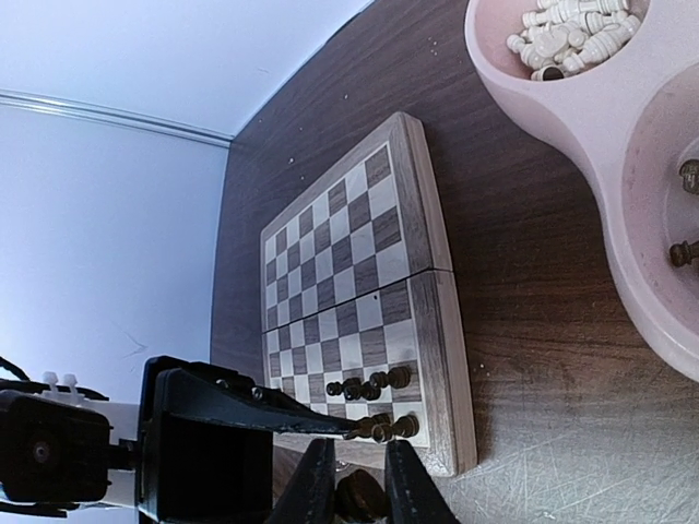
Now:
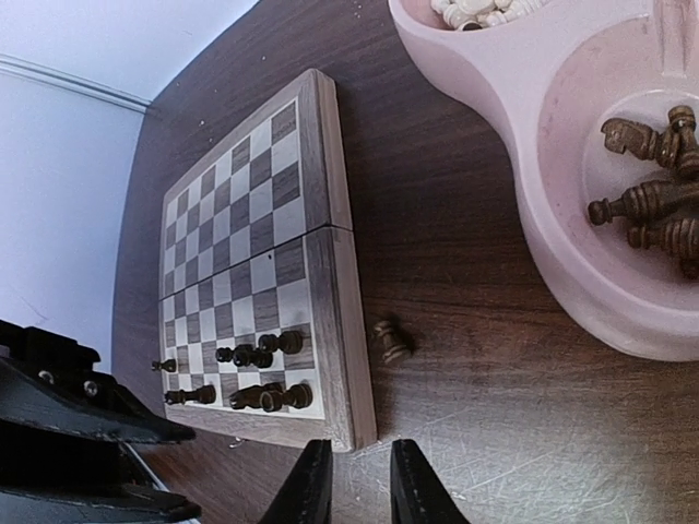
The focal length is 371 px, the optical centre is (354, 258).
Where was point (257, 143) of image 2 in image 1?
[352, 186]
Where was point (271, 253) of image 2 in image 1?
[376, 294]
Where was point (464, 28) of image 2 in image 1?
[545, 75]
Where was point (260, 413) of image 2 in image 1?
[369, 441]
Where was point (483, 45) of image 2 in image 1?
[565, 96]
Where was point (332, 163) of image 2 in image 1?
[429, 207]
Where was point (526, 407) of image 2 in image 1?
[613, 435]
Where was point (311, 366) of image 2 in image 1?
[418, 399]
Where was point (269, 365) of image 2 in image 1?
[377, 397]
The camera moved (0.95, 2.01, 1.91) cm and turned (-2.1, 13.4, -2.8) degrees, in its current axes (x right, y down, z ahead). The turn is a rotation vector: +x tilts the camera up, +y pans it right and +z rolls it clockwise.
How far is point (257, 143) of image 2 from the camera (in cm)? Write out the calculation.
Match in image 1: (352, 186)
Lens distortion: too large to triangulate
Depth by eye ≈ 30.7 cm
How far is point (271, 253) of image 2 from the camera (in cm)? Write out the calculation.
Match in image 1: (376, 294)
Lens distortion: small
Corrected for the turn = (376, 294) rotated by (2.1, -13.4, 2.8) degrees = (287, 280)
Disparity in y = 280 - 253 = 27 px
Pixels from centre = 280 - 258 = 22 px
Depth = (focal length · move down - pixels from centre · move ahead) / disparity = (371 · 2.01 - 22 · 1.91) / 27 = (745.71 - 42.02) / 27 = 703.69 / 27 = 26.1 cm
